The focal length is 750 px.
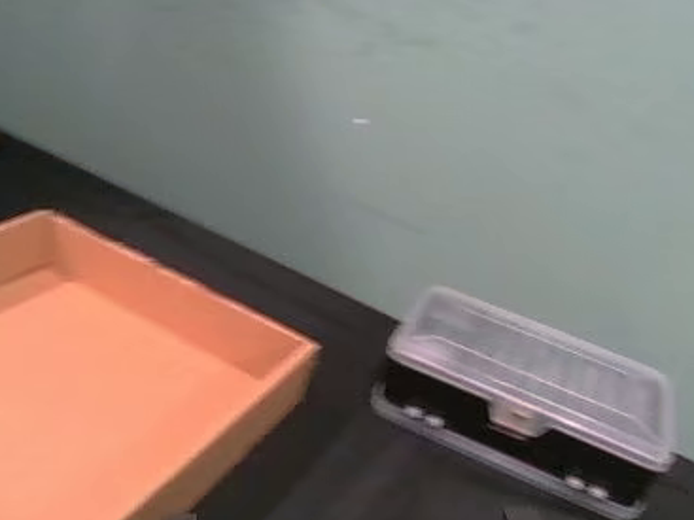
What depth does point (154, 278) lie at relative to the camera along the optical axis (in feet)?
1.450

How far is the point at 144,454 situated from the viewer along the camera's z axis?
0.356 metres

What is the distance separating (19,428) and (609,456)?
0.995 ft

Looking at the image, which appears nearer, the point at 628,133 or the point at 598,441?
the point at 598,441

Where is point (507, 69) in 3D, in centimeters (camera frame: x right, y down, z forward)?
(14.9, -17.8, 71.5)

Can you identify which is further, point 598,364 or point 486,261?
point 486,261

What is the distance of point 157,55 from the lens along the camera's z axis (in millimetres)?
890

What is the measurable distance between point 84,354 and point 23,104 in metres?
0.737

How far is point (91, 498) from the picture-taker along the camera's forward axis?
0.323 m

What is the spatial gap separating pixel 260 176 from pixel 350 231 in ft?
0.426

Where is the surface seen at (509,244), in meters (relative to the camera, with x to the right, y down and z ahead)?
(0.163, -0.015, 0.769)

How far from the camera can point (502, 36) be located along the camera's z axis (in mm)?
708

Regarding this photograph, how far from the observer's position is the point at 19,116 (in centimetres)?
103.4

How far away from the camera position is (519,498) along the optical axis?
0.408 m

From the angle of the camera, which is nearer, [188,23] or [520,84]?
[520,84]

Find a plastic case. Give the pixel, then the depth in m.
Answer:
(532,396), 0.406 m

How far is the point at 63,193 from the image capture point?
57.0 centimetres

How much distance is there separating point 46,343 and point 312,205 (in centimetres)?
48.1
